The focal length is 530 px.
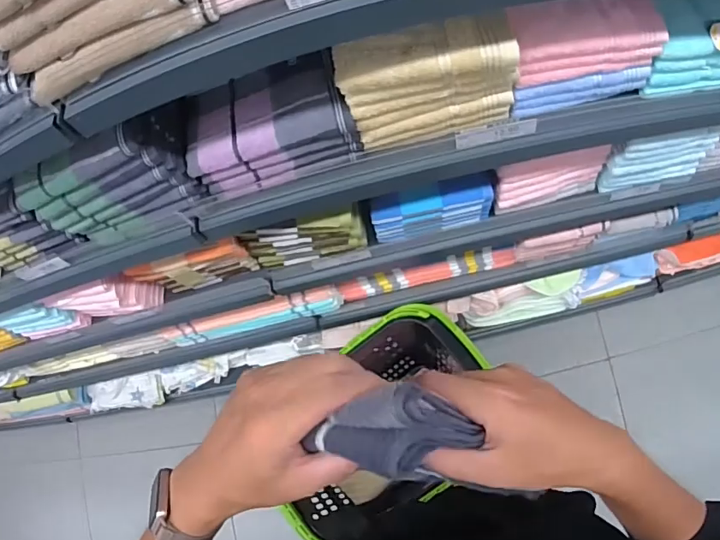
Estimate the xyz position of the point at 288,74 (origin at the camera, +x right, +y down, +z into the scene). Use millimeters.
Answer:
(-84, -231, 585)

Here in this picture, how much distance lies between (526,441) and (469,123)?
0.425m

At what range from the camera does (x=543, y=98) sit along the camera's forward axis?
57.5 centimetres

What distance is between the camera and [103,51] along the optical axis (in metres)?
0.378

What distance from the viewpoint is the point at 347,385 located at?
27.6cm

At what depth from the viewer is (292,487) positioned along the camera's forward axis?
277 mm

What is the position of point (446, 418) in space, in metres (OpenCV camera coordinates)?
(0.046, 0.080, 0.272)

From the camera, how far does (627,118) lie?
0.624m

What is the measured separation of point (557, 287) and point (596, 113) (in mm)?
697

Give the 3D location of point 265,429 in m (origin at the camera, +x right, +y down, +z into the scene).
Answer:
(-0.051, 0.084, 0.267)

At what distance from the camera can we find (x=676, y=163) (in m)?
0.746

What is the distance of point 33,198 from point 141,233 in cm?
17.5

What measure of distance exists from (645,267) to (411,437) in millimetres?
1229

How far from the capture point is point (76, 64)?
0.380m

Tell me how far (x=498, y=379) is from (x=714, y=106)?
58.9 cm

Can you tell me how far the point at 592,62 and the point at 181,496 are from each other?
1.917 feet

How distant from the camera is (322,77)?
1.865 feet

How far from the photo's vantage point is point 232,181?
0.624 m
